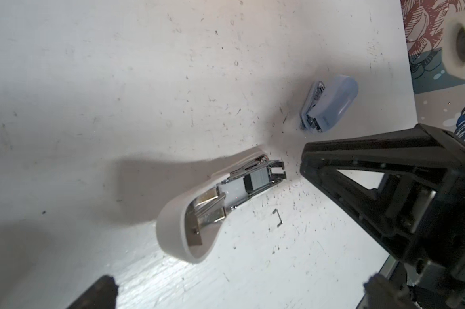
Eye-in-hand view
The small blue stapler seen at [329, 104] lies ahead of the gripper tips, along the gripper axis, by 16.0 cm.
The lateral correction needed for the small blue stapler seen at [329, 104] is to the right.
